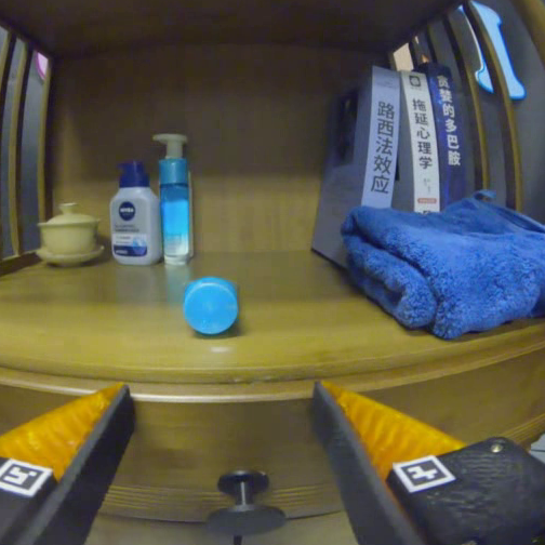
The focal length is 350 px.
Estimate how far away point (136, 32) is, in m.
0.412
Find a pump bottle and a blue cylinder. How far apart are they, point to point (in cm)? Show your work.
Pump bottle: at (174, 197), depth ≈ 43.9 cm
Blue cylinder: at (211, 305), depth ≈ 19.9 cm
Difference across the image ≈ 13.1 cm
Depth difference = 43.9 − 19.9 = 24.0 cm
Distance = √(difference across the image² + depth difference²) = √(13.1² + 24.0²) = 27.3 cm
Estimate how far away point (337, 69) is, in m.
0.481
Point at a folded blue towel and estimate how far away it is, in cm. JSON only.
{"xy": [468, 268], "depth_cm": 16.7}
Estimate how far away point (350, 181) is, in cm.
38.8
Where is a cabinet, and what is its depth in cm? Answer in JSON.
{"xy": [221, 436], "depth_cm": 15.0}
